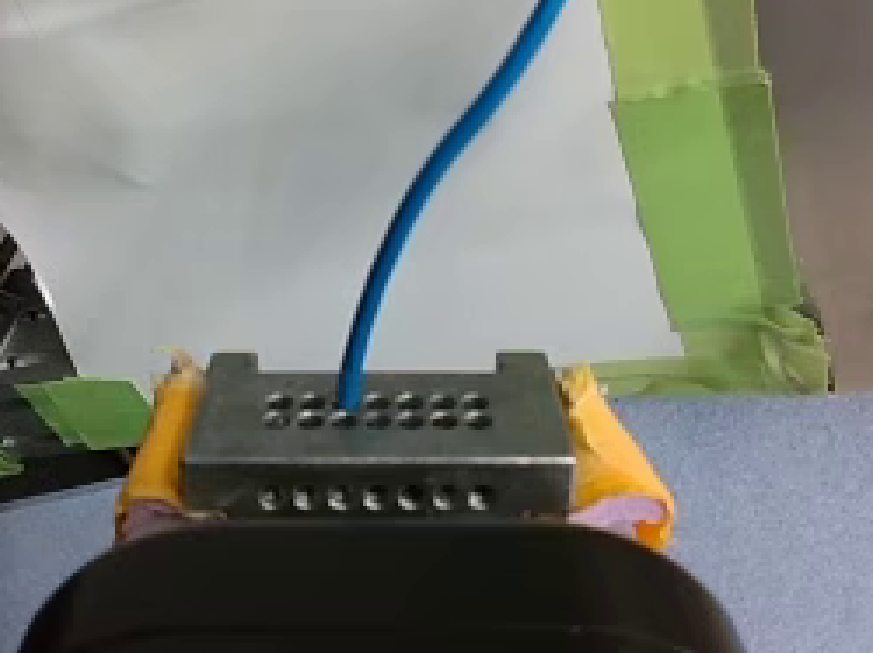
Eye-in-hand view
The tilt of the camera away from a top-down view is 52 degrees.
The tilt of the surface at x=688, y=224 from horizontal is 4 degrees.
